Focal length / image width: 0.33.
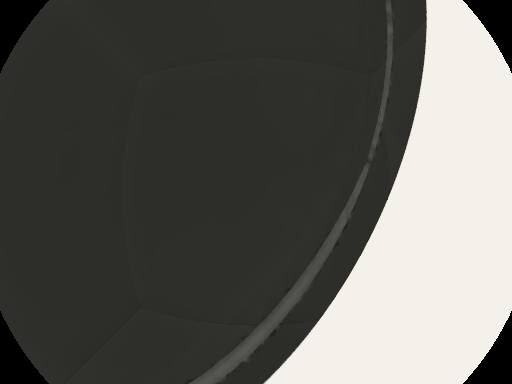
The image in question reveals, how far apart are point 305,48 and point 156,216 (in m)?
0.176

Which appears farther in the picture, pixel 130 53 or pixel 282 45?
pixel 282 45

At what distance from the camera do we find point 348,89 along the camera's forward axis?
0.248 m

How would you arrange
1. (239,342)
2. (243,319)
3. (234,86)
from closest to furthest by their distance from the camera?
(234,86) < (243,319) < (239,342)

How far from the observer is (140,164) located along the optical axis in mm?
63

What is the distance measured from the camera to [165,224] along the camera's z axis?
86 mm

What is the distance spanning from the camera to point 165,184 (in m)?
0.078

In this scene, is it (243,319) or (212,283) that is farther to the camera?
(243,319)

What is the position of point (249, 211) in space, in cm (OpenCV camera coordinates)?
(-0.6, 1.7, 15.1)

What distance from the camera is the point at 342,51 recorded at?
0.559 ft

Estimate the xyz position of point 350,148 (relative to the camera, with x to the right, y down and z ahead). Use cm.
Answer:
(29.6, -13.6, 46.5)

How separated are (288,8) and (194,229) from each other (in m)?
0.182

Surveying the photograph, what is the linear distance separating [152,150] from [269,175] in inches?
4.13

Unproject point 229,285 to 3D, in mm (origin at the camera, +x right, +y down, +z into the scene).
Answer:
(-33, 116, 188)

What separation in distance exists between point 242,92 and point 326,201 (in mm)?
423

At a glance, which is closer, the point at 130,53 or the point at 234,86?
the point at 130,53

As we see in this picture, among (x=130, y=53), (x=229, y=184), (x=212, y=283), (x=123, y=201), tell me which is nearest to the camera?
(x=130, y=53)

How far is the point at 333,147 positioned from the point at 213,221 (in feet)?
0.880

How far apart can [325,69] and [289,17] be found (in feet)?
0.304

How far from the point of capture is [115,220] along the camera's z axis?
0.200 ft

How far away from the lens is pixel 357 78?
0.917 ft

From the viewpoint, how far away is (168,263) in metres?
0.098

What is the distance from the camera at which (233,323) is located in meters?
0.298
